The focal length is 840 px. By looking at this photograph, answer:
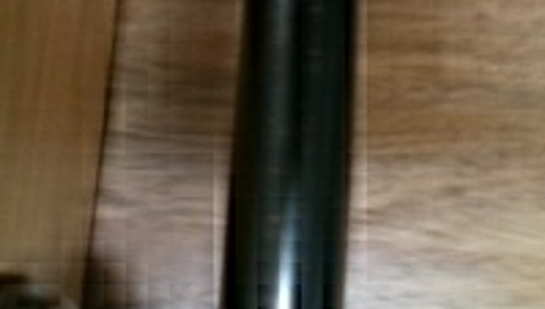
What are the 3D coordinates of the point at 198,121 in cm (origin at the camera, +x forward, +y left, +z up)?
(21.3, 1.9, 0.8)

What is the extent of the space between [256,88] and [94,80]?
0.209 ft

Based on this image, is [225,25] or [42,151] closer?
[42,151]

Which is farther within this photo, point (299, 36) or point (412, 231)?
point (412, 231)

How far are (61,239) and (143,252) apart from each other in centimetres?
3.2

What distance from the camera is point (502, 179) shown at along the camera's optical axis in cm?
21.1

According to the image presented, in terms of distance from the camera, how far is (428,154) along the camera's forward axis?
0.695 ft

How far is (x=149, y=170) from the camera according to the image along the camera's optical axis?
8.35 inches

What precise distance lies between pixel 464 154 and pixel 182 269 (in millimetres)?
75

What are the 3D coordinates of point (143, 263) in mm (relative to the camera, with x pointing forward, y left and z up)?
(210, 32, -27)

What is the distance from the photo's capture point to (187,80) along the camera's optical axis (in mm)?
214

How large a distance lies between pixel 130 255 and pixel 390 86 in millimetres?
77

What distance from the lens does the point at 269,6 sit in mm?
145

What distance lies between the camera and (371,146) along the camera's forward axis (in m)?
0.212

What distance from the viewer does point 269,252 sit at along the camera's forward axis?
14.3 centimetres

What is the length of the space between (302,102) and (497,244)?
3.46 inches

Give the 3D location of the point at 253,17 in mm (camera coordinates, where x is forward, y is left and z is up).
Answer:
(147, 3, 24)

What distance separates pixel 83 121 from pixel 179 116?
30mm

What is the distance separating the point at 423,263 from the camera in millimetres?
210

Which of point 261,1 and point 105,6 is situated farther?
point 105,6

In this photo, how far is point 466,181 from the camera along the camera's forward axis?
0.211 meters
